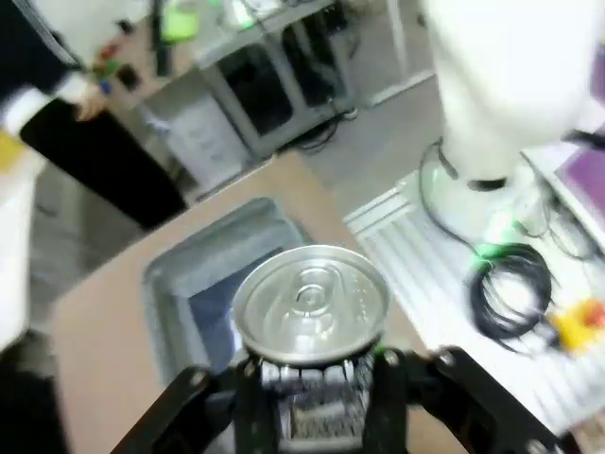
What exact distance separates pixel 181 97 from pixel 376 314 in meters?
1.506

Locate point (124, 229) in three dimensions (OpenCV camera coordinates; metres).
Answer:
(-1.040, -0.016, 1.804)

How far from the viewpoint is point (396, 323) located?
0.397 metres

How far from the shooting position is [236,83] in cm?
144.5

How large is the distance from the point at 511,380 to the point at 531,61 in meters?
0.444

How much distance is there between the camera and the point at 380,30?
210.6 centimetres

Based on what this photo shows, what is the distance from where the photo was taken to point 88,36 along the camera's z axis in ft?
6.187

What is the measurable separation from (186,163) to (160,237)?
1154 mm

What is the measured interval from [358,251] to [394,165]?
3.858 ft

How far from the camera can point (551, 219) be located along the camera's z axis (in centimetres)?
49.3

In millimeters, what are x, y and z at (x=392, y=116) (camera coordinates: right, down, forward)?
(463, -599, 1676)

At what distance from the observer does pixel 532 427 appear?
6.4cm

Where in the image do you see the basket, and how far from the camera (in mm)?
(175, 278), 474 mm

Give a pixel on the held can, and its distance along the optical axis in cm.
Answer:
(312, 303), 10.7 cm

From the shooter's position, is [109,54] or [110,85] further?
[109,54]

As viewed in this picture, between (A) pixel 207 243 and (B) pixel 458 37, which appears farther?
(A) pixel 207 243

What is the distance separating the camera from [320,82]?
1645mm

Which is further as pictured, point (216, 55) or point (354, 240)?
point (216, 55)

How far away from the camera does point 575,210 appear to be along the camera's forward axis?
1.488 feet
